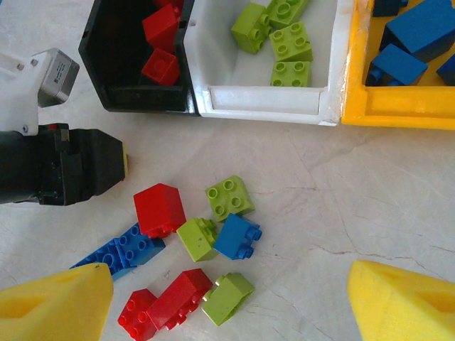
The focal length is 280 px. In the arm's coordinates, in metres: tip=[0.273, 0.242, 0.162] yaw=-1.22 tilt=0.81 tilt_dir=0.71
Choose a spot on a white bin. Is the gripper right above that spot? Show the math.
White bin: at (263, 99)
Where the gripper would land: (292, 263)
Offset right in the picture ≈ -0.007 m
Offset up in the picture ≈ 0.127 m
Picture right, in the arm's axes = (cos(yaw), sin(yaw)) = (cos(-1.22), sin(-1.22)) = (0.344, -0.939)
Picture up, in the arm's axes = (-sin(yaw), cos(yaw)) = (0.939, 0.344)
Move = offset right × picture right + offset up × picture up = -0.007 × (0.344, -0.939) + 0.127 × (0.939, 0.344) = (0.117, 0.050) m
New position = tip + move = (0.273, 0.242) + (0.117, 0.050) = (0.390, 0.292) m
Length of the move = √(0.117² + 0.050²) = 0.127 m
Lined up (within 0.02 m)? 0.127 ≥ 0.02, so no
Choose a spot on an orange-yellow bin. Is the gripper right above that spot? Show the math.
Orange-yellow bin: at (398, 103)
Where the gripper would land: (292, 263)
Offset right in the picture ≈ 0.086 m
Offset up in the picture ≈ 0.103 m
Picture right, in the arm's axes = (cos(yaw), sin(yaw)) = (cos(-1.22), sin(-1.22)) = (0.344, -0.939)
Picture up, in the arm's axes = (-sin(yaw), cos(yaw)) = (0.939, 0.344)
Move = offset right × picture right + offset up × picture up = 0.086 × (0.344, -0.939) + 0.103 × (0.939, 0.344) = (0.126, -0.045) m
New position = tip + move = (0.273, 0.242) + (0.126, -0.045) = (0.399, 0.197) m
Length of the move = √(0.126² + (-0.045)²) = 0.134 m
Lined up (within 0.02 m)? 0.134 ≥ 0.02, so no
